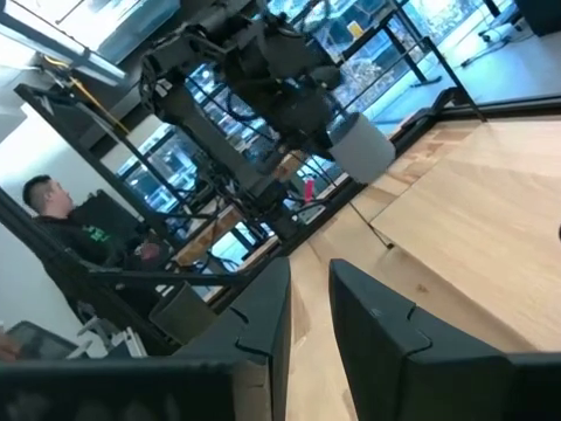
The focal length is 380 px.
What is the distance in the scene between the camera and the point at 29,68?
3.609 metres

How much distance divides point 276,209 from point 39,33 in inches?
103.93

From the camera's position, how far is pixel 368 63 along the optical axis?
13.191ft

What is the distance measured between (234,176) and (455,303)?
18.34 inches

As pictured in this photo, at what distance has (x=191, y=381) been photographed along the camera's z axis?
35 millimetres

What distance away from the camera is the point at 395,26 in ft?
13.024

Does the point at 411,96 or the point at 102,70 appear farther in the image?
the point at 411,96

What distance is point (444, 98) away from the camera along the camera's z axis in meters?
0.736

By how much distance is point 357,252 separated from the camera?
57.1 cm

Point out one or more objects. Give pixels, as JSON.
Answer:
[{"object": "person", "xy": [74, 222]}]

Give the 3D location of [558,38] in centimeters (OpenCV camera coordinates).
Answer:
(216.8, -134.6, 292.2)

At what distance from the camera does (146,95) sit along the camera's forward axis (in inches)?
26.54

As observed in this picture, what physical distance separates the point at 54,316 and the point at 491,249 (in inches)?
157.10

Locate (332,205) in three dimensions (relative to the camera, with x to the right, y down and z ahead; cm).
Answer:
(10.4, -1.1, 76.6)

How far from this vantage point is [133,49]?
12.843 feet

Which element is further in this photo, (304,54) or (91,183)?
(91,183)

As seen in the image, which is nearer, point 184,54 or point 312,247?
point 184,54

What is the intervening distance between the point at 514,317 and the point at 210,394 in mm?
264
